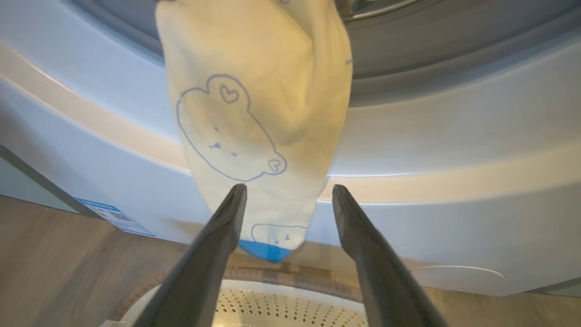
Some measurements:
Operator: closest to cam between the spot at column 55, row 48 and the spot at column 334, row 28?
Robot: Should be the spot at column 334, row 28.
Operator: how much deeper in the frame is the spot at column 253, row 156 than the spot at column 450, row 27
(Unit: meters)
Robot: That's about 0.038 metres.
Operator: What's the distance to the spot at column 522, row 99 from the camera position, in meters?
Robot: 0.101 metres or so.
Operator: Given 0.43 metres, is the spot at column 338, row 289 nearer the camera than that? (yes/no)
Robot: Yes
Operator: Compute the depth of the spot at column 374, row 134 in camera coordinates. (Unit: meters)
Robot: Around 0.136 metres.
